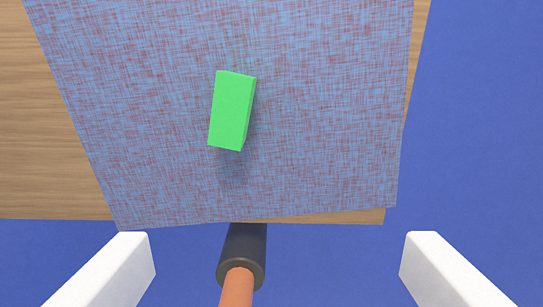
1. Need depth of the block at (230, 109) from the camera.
0.26 m
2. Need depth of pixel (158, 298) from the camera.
1.45 m
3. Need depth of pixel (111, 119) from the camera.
0.32 m
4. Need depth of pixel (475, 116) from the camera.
1.03 m
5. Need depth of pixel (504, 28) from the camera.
0.91 m
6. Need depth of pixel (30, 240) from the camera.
1.31 m
